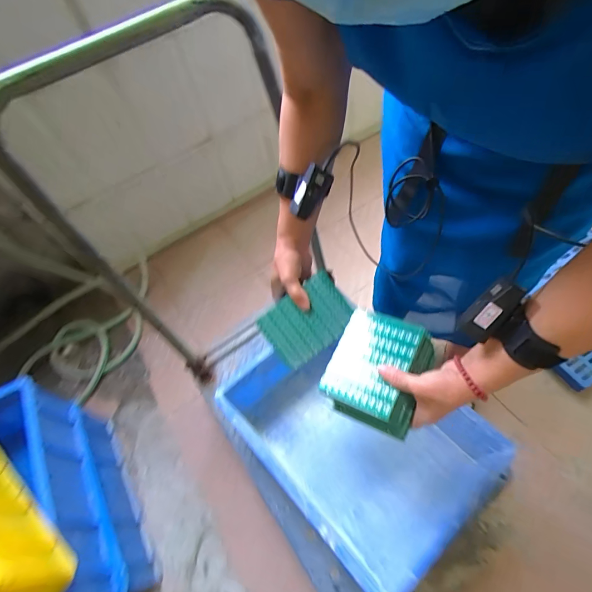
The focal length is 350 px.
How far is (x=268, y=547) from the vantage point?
86.4cm

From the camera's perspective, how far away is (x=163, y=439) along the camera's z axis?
1.019 m

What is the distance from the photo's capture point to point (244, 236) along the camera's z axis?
1478 millimetres

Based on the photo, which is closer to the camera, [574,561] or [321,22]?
[321,22]

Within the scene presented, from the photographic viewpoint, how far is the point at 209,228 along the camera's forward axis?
4.873 feet

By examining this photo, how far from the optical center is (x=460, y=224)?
54.4 cm

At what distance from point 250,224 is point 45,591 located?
125.2 cm

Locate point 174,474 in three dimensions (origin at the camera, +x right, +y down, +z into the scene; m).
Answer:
(-0.335, 0.496, 0.950)

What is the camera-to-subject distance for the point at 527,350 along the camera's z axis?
34.1 cm

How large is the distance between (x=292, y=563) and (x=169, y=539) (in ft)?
1.032

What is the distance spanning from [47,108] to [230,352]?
2.585 feet

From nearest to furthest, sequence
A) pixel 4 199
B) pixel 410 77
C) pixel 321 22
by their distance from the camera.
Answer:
pixel 410 77 < pixel 321 22 < pixel 4 199

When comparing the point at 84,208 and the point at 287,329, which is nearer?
the point at 287,329

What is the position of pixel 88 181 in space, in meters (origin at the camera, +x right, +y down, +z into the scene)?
(-0.644, -0.351, 1.140)

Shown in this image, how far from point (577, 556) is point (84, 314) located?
1.595m

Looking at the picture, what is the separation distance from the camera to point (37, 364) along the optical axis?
116.0 centimetres

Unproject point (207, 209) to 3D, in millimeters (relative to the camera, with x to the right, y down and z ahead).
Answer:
(-365, -353, 1492)

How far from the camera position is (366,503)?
716mm

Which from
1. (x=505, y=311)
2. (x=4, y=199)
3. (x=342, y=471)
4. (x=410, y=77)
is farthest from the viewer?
(x=4, y=199)

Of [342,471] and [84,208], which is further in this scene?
[84,208]

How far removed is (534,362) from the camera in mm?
344

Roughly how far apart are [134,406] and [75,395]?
20.0 cm

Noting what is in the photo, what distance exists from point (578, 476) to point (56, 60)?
1348mm
